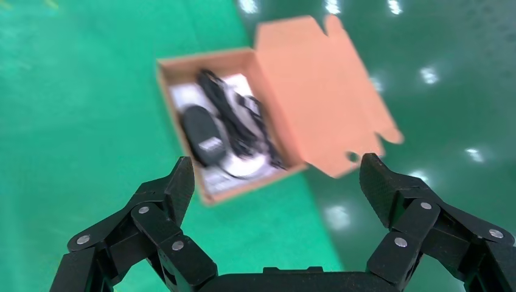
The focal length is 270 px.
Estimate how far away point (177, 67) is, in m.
0.456
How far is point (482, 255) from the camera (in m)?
0.084
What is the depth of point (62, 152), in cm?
37.5
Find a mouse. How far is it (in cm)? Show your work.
Location: (204, 137)
Opposite edges: (186, 108), (218, 163)
Apparent size = √((218 − 186)² + (163 − 108)²) = 64 px
True size ≈ 10.7 cm
Distance from the camera = focal length × true size ÷ apparent size = 270 × 10.7 ÷ 64 = 45.1 cm
